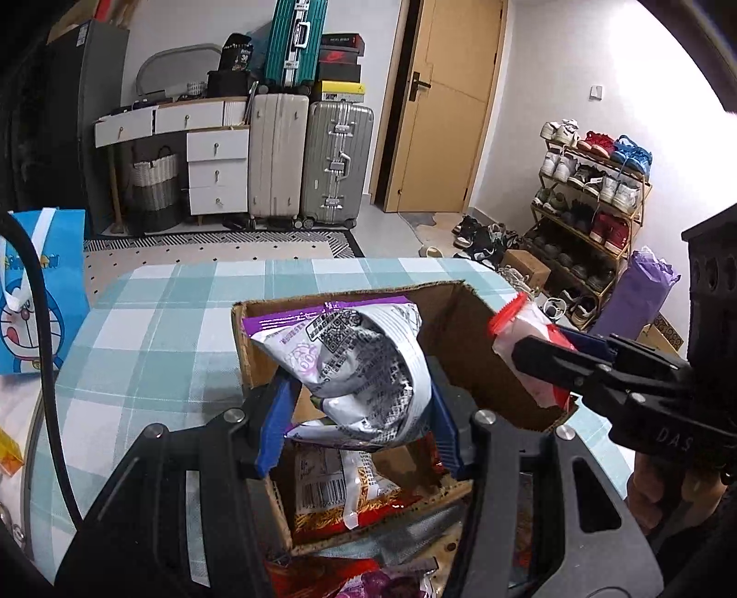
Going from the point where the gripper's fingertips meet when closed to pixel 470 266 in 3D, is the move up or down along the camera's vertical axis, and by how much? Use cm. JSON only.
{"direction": "up", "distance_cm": 9.3}

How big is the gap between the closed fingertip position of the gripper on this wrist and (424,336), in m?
0.237

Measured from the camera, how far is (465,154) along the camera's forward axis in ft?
8.610

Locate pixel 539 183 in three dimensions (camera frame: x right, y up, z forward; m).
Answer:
(1.618, 0.941, 2.049)

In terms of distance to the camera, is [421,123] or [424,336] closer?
[424,336]

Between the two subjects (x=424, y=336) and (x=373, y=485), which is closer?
(x=373, y=485)

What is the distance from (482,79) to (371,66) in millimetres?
1172

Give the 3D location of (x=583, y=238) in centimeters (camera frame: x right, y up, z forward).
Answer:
(152.5, 34.2, 146.0)

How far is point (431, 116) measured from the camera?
2278 millimetres

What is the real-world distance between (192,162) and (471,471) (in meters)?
2.248

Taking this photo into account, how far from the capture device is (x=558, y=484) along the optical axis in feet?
0.155

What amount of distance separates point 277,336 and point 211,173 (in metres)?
2.151

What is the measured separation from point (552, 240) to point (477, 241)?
0.648 m

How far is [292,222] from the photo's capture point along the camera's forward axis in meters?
2.140

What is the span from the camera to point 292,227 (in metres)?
2.143

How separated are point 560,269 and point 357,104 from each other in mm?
2036

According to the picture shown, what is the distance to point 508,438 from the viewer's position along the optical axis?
65 mm

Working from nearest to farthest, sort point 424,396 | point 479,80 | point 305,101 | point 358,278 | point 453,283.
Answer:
point 424,396 < point 453,283 < point 358,278 < point 305,101 < point 479,80

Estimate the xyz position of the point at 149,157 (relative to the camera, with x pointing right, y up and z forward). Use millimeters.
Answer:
(-1991, 1247, 1922)

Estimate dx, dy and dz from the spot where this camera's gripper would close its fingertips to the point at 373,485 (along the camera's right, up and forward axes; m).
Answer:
(0.011, -0.119, 0.051)

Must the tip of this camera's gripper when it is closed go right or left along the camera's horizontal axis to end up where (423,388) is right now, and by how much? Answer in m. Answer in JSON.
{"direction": "right", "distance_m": 0.023}

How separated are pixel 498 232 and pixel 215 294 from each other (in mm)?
2427

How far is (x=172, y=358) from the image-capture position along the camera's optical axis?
32.5 centimetres

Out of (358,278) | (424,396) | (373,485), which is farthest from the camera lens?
(358,278)

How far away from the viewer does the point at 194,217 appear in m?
2.064

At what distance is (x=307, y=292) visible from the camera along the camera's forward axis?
1.640ft

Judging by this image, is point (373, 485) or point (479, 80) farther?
point (479, 80)
